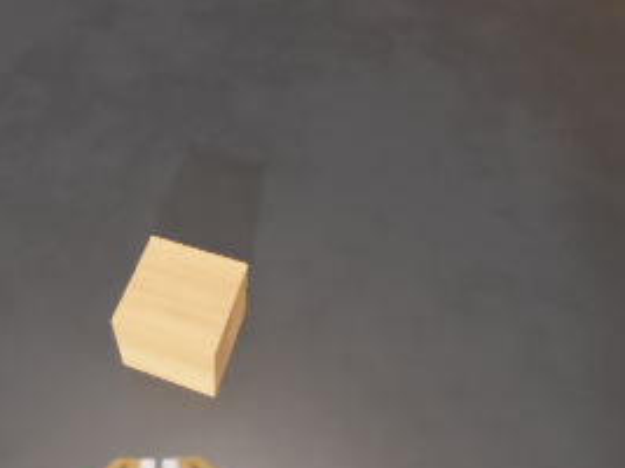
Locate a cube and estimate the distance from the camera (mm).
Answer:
(181, 314), 218 mm

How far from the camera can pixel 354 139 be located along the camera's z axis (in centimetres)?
31.7

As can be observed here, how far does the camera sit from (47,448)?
8.73 inches

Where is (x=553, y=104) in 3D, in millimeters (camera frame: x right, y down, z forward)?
(106, -61, 341)

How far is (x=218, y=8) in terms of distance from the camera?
36.3cm

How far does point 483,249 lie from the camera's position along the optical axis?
0.291 m

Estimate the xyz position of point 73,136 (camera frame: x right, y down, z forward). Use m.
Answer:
(-0.114, -0.047, 0.301)

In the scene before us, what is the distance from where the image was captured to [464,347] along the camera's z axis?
26.5 centimetres

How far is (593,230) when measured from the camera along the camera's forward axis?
302 millimetres

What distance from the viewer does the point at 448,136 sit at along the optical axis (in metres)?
0.323

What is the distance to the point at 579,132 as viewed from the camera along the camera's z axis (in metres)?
0.332
